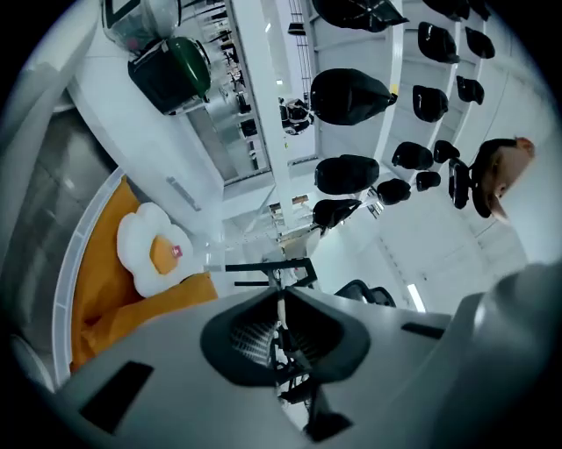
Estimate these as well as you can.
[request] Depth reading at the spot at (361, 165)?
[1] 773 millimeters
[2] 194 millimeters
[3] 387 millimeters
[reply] [3] 387 millimeters
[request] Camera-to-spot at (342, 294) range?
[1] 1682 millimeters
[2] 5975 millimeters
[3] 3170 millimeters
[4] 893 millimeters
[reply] [4] 893 millimeters
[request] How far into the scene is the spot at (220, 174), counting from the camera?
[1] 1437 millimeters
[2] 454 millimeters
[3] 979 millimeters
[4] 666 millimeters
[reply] [3] 979 millimeters
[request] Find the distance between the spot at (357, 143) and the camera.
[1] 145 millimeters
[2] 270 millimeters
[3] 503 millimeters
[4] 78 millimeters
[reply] [3] 503 millimeters
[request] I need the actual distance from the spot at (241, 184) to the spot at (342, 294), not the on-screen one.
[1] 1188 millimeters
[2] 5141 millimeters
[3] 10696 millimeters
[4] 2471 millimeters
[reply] [1] 1188 millimeters
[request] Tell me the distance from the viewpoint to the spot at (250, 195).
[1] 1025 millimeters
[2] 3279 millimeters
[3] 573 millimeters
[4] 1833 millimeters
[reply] [1] 1025 millimeters
